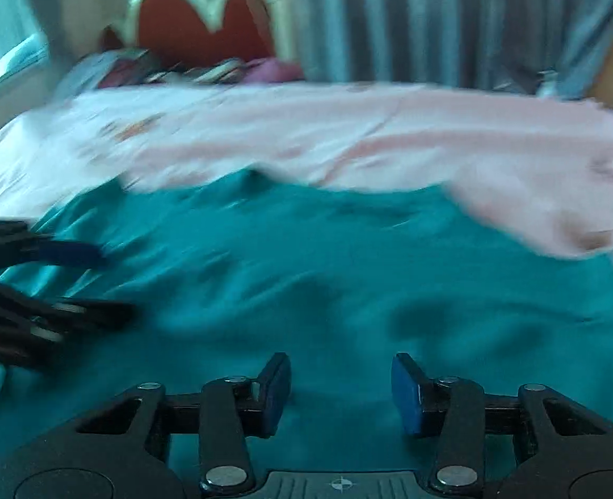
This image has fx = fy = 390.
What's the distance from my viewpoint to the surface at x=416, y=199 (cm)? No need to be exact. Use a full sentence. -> The depth of the surface at x=416, y=199 is 25 cm.
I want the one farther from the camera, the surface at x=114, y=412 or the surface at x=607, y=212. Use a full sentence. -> Checking the surface at x=114, y=412 against the surface at x=607, y=212, the farther from the camera turns out to be the surface at x=607, y=212.
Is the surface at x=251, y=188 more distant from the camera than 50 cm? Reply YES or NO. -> NO
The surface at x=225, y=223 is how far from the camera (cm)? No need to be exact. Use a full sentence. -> From where the picture was taken, the surface at x=225, y=223 is about 27 cm away.
